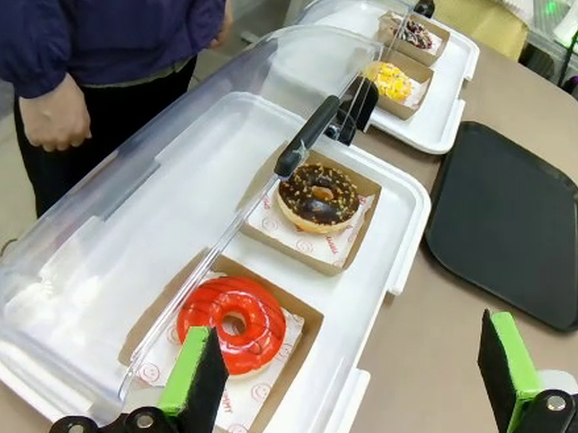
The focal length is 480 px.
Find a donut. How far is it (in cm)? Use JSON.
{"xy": [223, 298], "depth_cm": 39.9}
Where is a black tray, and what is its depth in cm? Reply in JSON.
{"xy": [506, 230], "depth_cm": 62.9}
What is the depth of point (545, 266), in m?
0.606
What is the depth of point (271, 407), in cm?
37.1
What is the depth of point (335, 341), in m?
0.440
